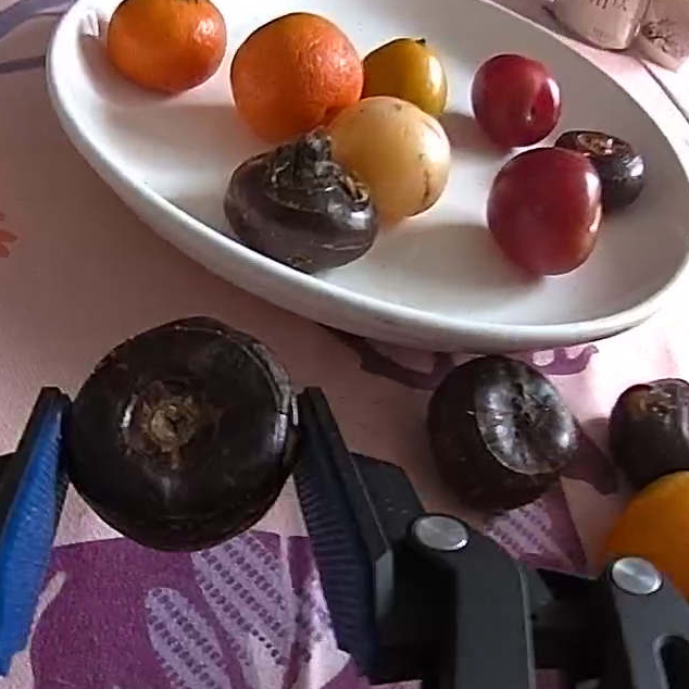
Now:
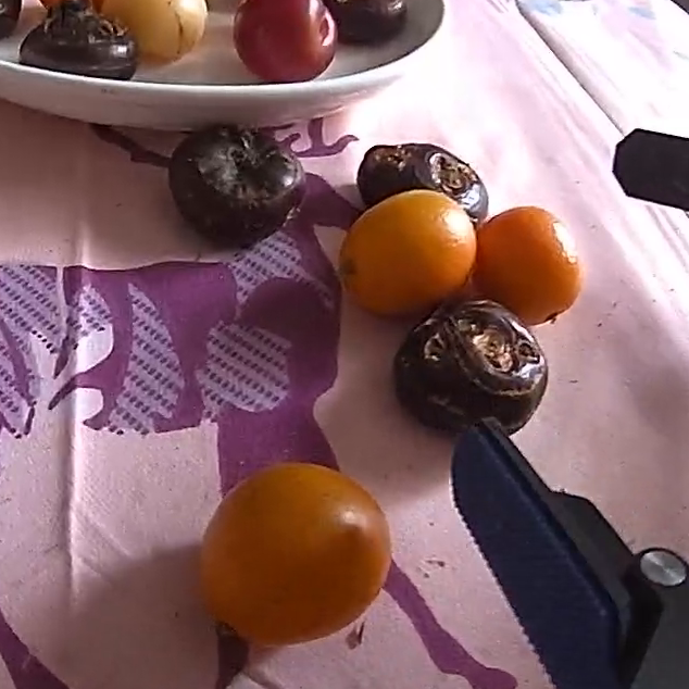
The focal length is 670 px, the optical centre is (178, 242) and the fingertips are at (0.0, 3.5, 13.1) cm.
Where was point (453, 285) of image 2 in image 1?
out of view
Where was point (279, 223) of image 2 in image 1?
[545, 489]
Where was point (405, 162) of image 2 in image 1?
[671, 415]
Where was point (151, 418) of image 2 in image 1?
out of view
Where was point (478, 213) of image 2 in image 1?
out of view
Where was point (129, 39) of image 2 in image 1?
[369, 202]
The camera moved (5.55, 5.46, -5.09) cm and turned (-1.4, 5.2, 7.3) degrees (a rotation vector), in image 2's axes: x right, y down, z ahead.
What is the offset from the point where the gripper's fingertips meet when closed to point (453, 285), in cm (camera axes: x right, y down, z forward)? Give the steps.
Match in image 1: out of view, so can't triangulate
Estimated depth ≈ 17.6 cm
Right of the camera ≈ 7.7 cm
Down from the camera ≈ 1.2 cm
From the fingertips = (right, down, depth) − fingertips = (7.7, 1.2, 17.6) − (0.0, 3.5, 13.1) = (7.7, -2.3, 4.5) cm
Is that point where the fingertips would close? no
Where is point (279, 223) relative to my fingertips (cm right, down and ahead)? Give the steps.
Match in image 1: (545, 489)
Lens distortion: too large to triangulate
Estimated depth ≈ 20.3 cm
Right of the camera = (x − centre x) × depth / focal length = (279 − 178) × 20.3 / 670 = 3.1 cm
Down from the camera = (y − centre y) × depth / focal length = (223 − 242) × 20.3 / 670 = -0.6 cm
From the fingertips = (right, down, depth) − fingertips = (3.1, -0.6, 20.3) − (0.0, 3.5, 13.1) = (3.1, -4.1, 7.2) cm
Is that point where the fingertips would close? no
